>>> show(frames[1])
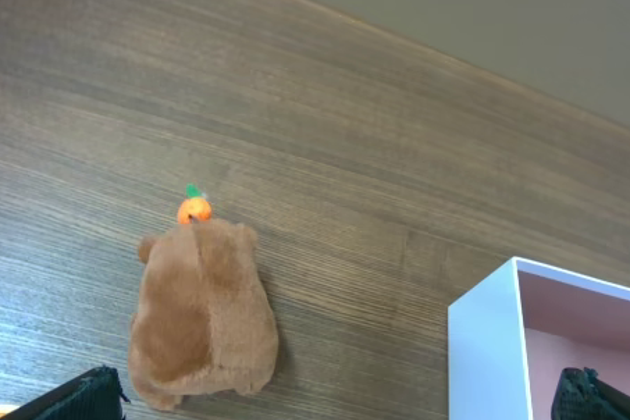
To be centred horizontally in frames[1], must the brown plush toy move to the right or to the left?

Right.

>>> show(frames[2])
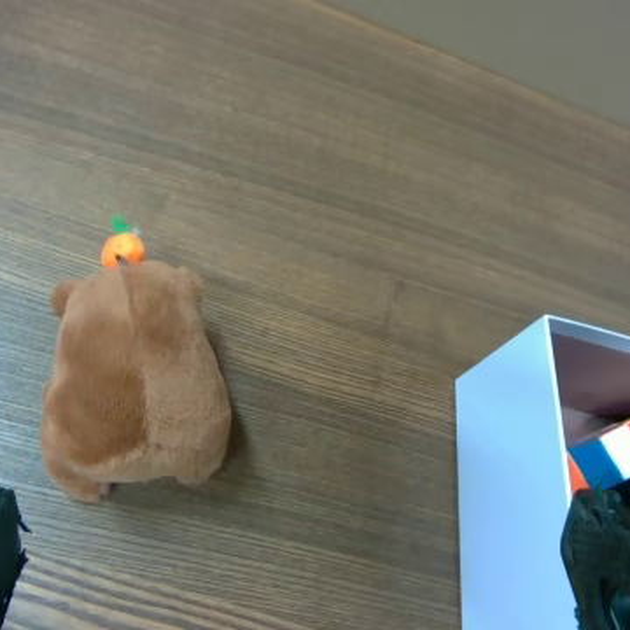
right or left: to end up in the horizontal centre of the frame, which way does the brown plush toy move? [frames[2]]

Right.

